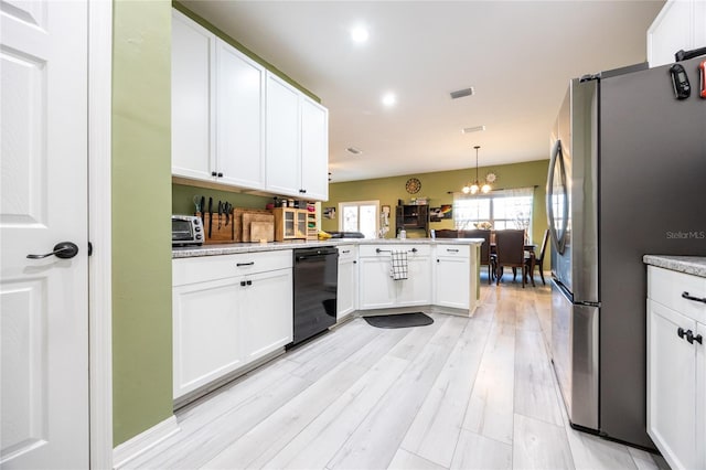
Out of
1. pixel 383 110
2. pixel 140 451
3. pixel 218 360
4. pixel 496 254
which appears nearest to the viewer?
pixel 140 451

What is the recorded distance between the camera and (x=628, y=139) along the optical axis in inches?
49.1

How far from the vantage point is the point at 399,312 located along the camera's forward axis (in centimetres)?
327

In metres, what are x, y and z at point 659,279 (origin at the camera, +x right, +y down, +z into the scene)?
(1.25, 0.18, 1.11)

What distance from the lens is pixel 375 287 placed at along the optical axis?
3.14 meters

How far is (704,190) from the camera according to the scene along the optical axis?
3.75ft

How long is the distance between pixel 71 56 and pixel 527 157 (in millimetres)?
7239

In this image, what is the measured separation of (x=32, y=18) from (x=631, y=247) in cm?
253

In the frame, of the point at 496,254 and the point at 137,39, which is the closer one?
the point at 137,39

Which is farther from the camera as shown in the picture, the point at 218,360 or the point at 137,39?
the point at 218,360

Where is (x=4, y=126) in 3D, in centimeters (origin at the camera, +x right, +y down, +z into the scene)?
(-115, -36, 90)

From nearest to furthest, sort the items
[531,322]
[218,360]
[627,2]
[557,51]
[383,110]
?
1. [218,360]
2. [627,2]
3. [557,51]
4. [531,322]
5. [383,110]

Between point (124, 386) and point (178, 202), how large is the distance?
129 cm

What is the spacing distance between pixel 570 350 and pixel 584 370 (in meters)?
0.10

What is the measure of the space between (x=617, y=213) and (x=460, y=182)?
6.41m

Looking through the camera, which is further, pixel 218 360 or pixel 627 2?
pixel 627 2

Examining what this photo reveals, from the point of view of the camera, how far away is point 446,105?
11.5 feet

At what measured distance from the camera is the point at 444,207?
7.50 metres

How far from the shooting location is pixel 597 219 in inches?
50.8

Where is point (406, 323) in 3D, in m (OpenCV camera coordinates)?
(0.57, 0.95, 2.90)

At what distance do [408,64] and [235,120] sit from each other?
173 centimetres

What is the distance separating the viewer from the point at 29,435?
0.94 metres

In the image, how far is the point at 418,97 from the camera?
331 centimetres
